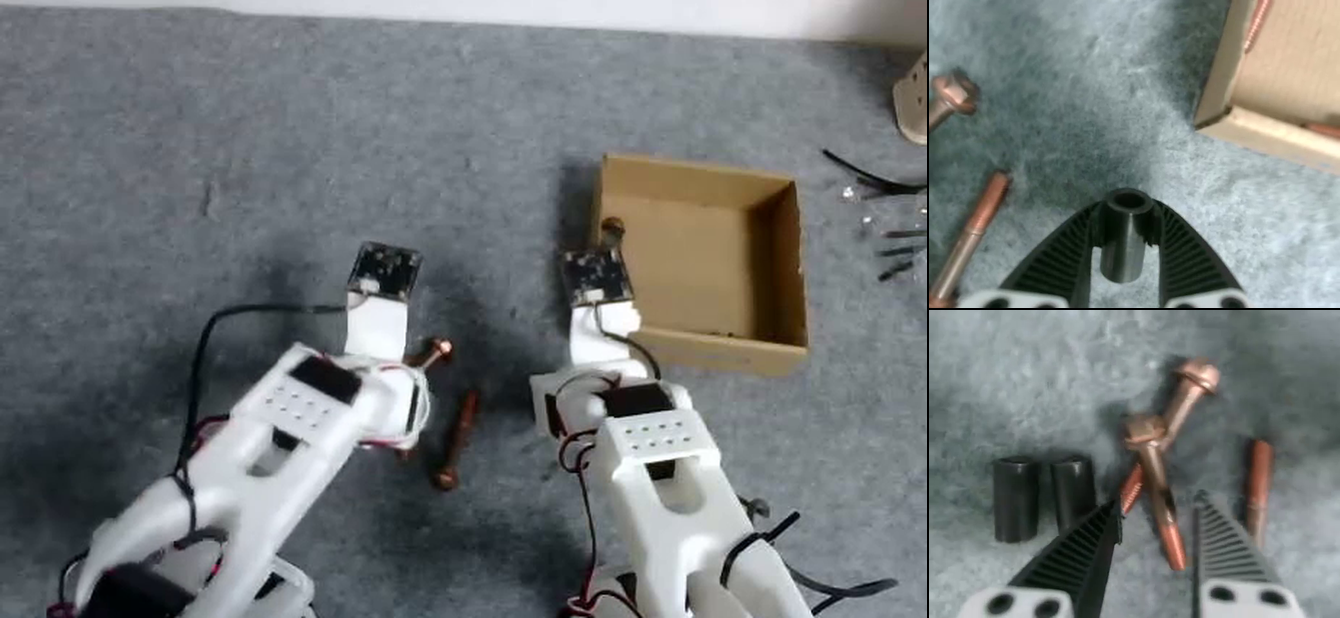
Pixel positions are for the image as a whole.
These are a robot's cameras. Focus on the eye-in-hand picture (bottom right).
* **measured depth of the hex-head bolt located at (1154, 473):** 0.125 m
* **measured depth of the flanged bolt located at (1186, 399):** 0.119 m
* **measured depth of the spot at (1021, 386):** 0.127 m
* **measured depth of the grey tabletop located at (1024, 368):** 0.126 m
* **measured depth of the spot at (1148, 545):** 0.137 m
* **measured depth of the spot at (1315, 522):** 0.137 m
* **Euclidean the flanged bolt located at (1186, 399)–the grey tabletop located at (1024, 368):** 0.071 m
